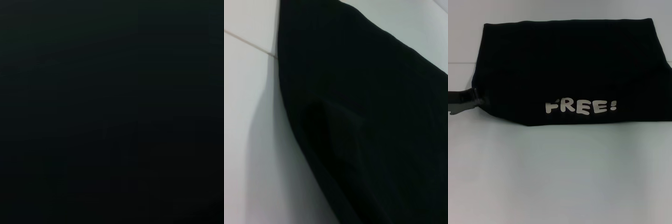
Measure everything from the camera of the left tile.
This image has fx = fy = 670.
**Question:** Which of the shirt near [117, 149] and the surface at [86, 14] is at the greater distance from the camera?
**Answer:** In this photo, of the shirt near [117, 149] and the surface at [86, 14], the more distant one is the surface at [86, 14].

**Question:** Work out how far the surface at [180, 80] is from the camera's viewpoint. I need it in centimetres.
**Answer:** The z-distance from the camera to the surface at [180, 80] is 41.8cm.

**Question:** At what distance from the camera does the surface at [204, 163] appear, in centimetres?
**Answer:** Along the camera's viewing axis, the surface at [204, 163] is 37.2cm out.

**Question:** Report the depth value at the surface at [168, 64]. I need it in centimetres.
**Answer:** The range from the camera to the surface at [168, 64] is 43.1cm.

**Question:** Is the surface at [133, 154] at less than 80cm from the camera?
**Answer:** Yes

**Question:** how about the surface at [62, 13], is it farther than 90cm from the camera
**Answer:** No

